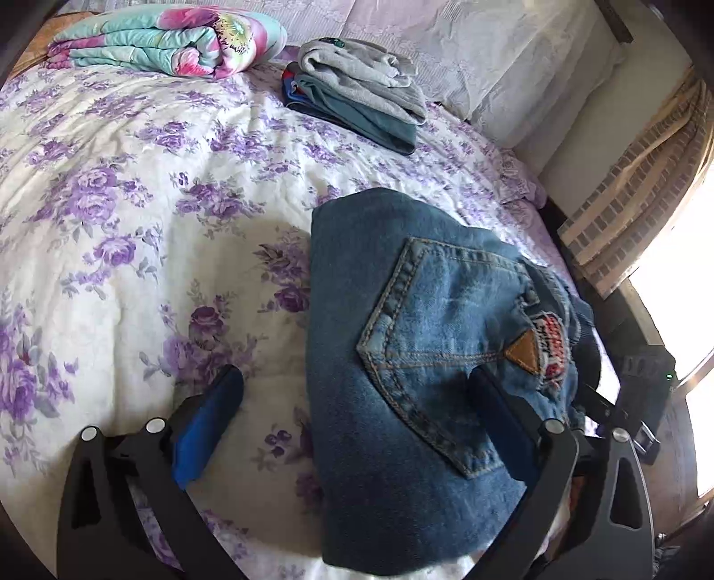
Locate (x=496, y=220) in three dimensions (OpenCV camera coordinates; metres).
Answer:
(0.333, -0.171, 0.570)

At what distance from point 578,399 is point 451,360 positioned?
0.153 m

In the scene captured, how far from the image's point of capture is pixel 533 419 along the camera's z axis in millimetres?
68

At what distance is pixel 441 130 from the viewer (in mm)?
634

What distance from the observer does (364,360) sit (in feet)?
0.289

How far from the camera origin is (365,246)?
117 mm

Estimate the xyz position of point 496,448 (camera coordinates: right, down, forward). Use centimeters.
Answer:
(5.0, 5.4, 7.5)

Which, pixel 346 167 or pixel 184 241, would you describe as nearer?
pixel 184 241

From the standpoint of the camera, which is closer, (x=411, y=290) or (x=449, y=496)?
(x=449, y=496)

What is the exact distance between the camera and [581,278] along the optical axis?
2.331 feet

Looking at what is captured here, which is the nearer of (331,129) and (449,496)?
(449,496)

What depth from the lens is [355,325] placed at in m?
0.096

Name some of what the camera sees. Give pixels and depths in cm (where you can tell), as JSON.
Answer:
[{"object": "rolled floral blanket", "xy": [169, 40]}, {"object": "bed", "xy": [133, 232], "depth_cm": 9.6}]

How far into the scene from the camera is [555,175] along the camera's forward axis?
31.58 inches

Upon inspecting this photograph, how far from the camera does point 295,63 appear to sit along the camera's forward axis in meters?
0.374

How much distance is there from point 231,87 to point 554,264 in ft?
2.900

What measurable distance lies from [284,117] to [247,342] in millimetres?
320

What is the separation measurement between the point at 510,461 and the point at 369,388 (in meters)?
0.055
